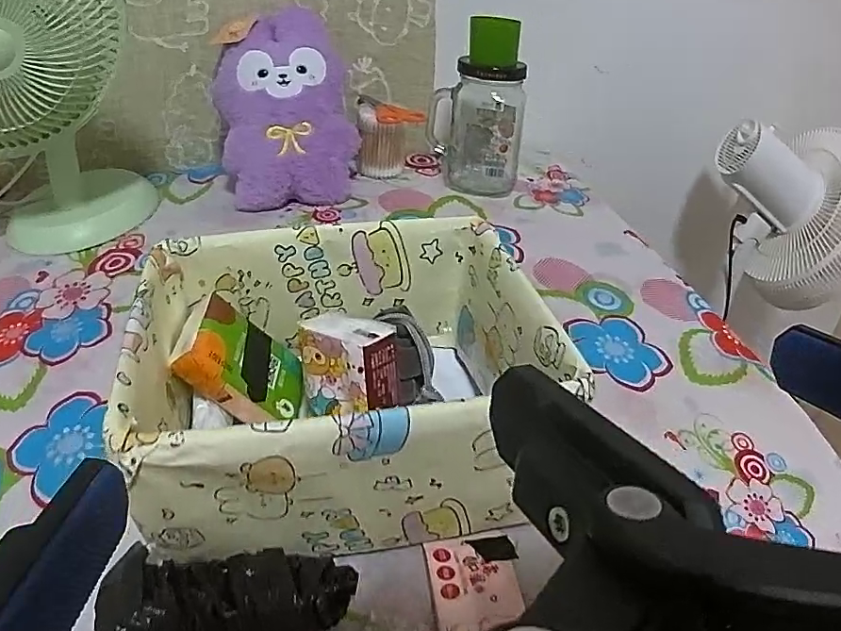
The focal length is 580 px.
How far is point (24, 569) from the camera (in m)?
0.07
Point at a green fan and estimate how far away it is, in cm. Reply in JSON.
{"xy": [7, 25], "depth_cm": 34.7}
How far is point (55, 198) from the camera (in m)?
0.54
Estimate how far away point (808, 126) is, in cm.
78.3
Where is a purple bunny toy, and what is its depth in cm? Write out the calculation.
Pixel: (279, 85)
Edges: (222, 118), (345, 100)
Apparent size = √((345 - 222)² + (118 - 100)²) = 124 px
Real size ≈ 12.6 cm
Distance from the camera = focal length × real size / apparent size = 580 × 12.6 / 124 = 58.9 cm
